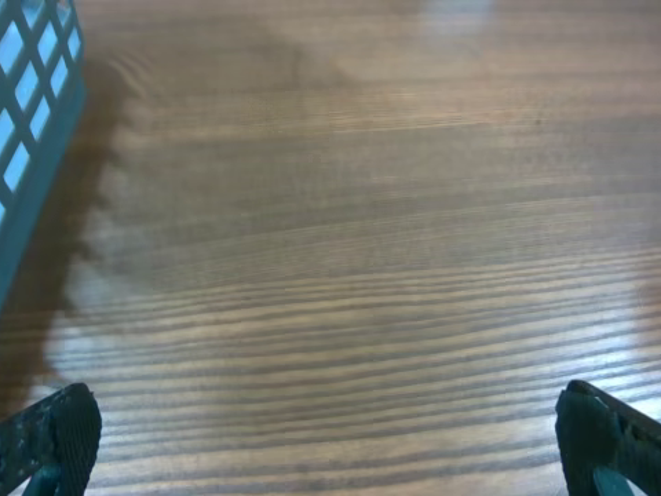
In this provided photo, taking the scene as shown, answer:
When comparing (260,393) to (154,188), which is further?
(154,188)

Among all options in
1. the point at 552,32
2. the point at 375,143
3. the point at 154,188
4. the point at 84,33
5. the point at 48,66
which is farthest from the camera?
the point at 552,32

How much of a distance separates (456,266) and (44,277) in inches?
9.75

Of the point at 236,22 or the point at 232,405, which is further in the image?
the point at 236,22

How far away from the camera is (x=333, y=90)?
1.190 feet

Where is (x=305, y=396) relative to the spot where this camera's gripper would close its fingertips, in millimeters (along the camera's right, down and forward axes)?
(-13, 44, 141)

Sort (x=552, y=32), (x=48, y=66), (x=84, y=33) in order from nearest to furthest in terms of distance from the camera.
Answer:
(x=48, y=66), (x=84, y=33), (x=552, y=32)

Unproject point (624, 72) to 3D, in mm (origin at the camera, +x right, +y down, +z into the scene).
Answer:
(276, -165, 415)

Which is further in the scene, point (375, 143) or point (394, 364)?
point (375, 143)

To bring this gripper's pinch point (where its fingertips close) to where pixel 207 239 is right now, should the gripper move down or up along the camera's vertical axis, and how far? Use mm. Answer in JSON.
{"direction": "up", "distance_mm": 39}

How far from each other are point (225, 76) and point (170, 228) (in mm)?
148

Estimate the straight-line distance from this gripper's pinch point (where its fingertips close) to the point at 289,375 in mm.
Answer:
152

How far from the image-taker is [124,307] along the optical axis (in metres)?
0.251

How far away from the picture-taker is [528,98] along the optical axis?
1.251ft

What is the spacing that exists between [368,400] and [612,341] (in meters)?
0.157

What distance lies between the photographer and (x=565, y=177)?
1.109 ft

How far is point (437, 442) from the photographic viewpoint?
23.0 centimetres

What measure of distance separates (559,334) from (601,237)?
8.9 centimetres

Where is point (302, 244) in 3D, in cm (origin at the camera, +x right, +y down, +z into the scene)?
(-1.8, -0.2, 28.5)

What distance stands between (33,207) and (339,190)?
0.187m

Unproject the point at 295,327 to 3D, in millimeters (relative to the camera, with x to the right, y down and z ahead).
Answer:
(-20, 45, 256)

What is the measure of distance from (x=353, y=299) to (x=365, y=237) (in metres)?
0.046

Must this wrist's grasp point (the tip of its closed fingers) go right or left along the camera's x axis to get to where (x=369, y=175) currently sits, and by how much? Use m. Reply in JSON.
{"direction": "right", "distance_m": 0.029}

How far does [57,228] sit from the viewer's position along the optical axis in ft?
0.897

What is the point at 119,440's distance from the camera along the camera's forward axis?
0.217 m

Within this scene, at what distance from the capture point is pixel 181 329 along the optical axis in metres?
0.248

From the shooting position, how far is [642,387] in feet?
0.843
